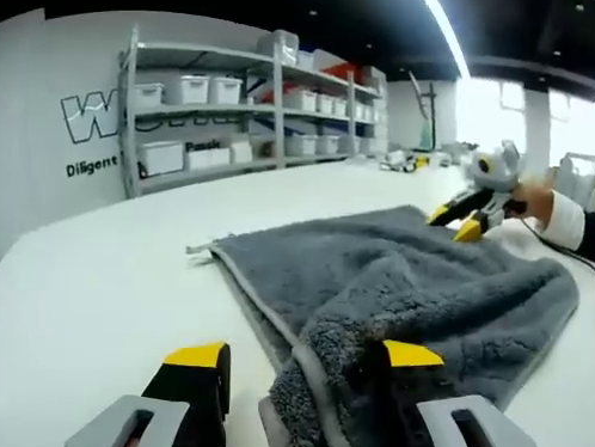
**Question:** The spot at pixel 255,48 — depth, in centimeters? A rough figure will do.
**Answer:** around 278 centimeters

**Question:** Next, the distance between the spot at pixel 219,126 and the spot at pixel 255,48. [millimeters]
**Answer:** around 1261 millimeters

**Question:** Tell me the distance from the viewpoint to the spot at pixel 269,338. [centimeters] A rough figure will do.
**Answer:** around 17 centimeters

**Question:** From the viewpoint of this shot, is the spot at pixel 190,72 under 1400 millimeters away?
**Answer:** no

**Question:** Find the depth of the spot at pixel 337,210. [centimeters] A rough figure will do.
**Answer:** around 49 centimeters

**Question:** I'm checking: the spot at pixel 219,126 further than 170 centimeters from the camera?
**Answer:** yes

